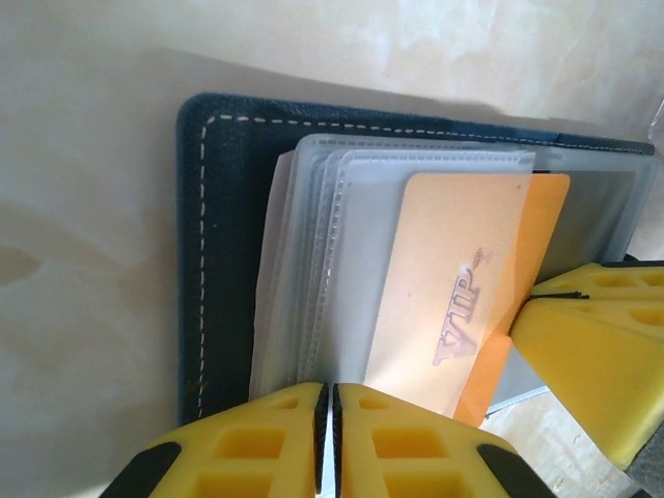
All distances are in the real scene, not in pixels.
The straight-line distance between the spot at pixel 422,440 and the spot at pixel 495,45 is 8.7cm.
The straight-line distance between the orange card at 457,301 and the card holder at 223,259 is 5.8cm.
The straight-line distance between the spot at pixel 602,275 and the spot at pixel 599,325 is 3.5cm.
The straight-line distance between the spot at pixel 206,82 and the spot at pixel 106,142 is 1.8cm.
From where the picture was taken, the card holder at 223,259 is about 7.2cm away.
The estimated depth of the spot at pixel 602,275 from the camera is 12.5cm.
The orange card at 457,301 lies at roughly 9.9cm from the camera.
